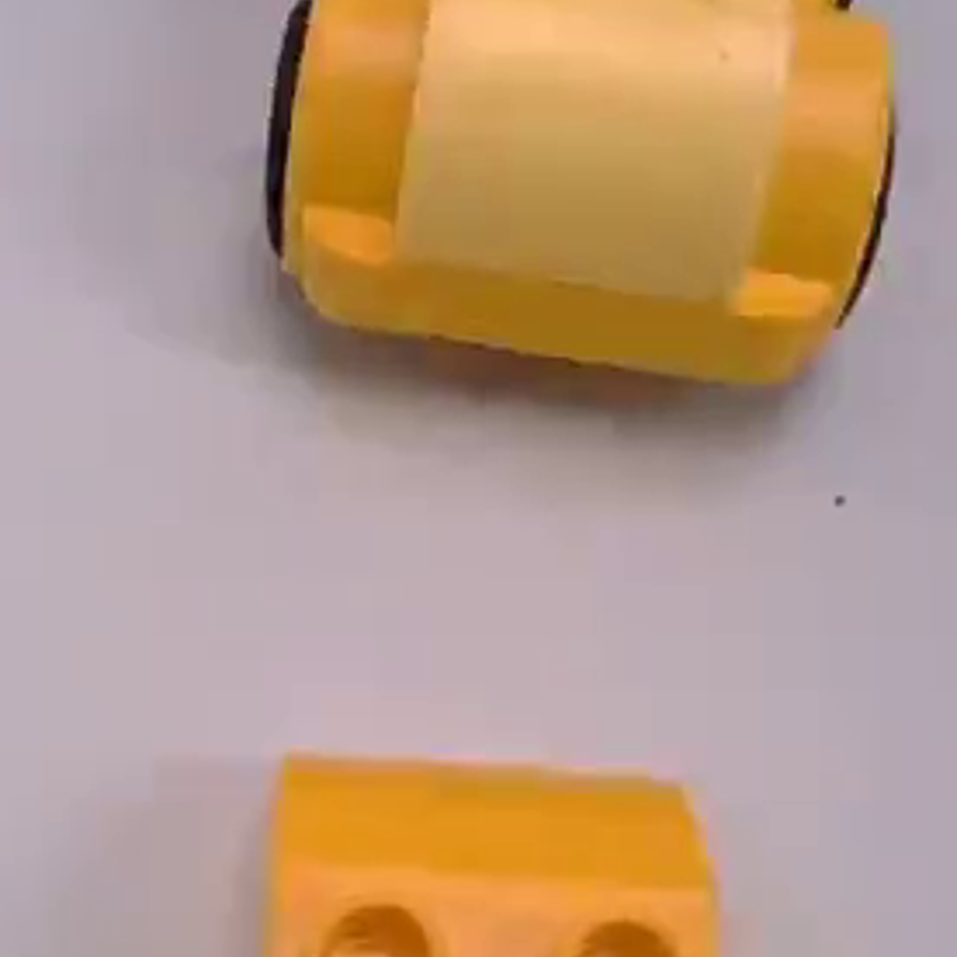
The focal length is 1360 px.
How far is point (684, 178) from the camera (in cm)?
11.7
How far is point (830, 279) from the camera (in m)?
0.126
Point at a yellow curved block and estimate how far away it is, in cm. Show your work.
Pixel: (584, 112)
Edge pixels: (286, 91), (889, 91)
Apparent size = 889 - 286 = 603 px
True size ≈ 5.5 cm
Depth = focal length · true size / apparent size = 1360 · 5.5 / 603 = 12.4 cm
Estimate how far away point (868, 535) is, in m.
0.137
